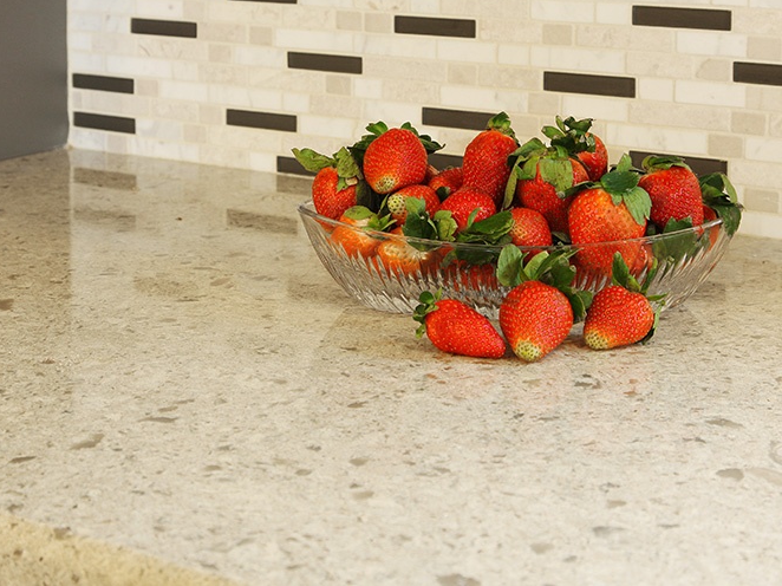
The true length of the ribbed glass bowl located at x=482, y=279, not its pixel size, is 21.6cm.
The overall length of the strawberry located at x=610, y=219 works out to 6.5cm.
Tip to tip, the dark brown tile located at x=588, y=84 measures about 6.3cm.
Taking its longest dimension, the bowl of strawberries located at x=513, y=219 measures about 23.9cm.
